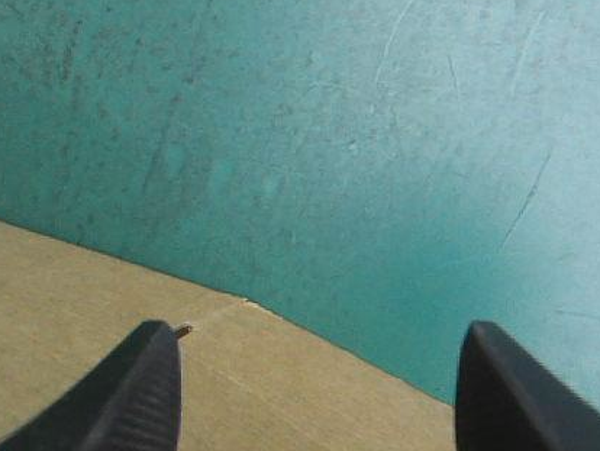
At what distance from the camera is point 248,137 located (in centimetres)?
28.1

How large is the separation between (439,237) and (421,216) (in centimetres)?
1.0

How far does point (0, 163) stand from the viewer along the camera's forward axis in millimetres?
303

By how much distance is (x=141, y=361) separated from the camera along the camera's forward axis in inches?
4.06

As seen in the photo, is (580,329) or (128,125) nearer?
(580,329)

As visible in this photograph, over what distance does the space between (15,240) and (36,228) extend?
0.02 metres

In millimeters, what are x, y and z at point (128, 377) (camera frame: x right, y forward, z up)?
(-23, 98, -20)

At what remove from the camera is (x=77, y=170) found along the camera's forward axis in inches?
11.66

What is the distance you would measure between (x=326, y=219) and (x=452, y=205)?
0.05m

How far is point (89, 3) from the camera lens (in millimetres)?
291

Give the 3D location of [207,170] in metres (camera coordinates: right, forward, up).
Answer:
(-0.037, 0.285, 0.022)

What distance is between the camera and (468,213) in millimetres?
266

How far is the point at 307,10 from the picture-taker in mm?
273

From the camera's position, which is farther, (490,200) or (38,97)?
(38,97)

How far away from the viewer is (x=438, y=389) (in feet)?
0.89

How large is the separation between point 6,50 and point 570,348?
0.25 m

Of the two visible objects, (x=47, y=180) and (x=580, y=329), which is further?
(x=47, y=180)

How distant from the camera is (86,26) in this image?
29.2 centimetres

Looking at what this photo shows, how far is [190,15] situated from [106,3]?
0.120 ft

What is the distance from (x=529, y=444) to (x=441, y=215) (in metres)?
0.18

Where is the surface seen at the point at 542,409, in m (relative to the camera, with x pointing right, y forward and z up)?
(0.030, 0.091, -0.023)
